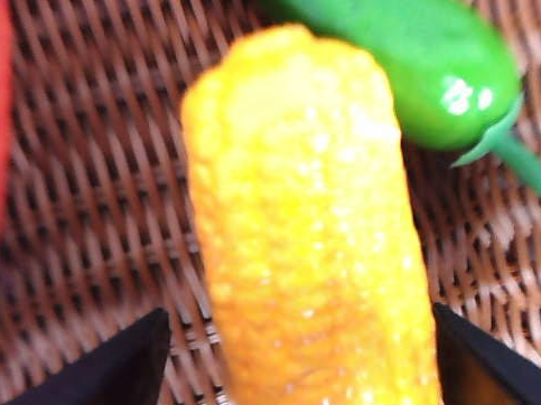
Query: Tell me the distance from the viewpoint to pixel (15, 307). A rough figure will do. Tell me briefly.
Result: Its depth is about 6 inches.
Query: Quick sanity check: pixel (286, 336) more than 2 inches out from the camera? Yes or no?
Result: Yes
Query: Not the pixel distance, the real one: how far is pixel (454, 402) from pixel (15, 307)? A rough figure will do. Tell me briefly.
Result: About 4 inches.
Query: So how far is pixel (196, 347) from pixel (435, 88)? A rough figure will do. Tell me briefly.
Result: Around 4 inches.
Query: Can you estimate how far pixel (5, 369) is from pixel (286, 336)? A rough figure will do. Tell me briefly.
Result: Looks like 4 inches.
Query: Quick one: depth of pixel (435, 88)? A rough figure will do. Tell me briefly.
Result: I'd estimate 4 inches.
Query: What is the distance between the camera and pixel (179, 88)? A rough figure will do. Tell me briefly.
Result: 6 inches from the camera.
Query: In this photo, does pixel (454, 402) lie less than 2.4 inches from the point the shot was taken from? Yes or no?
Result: No
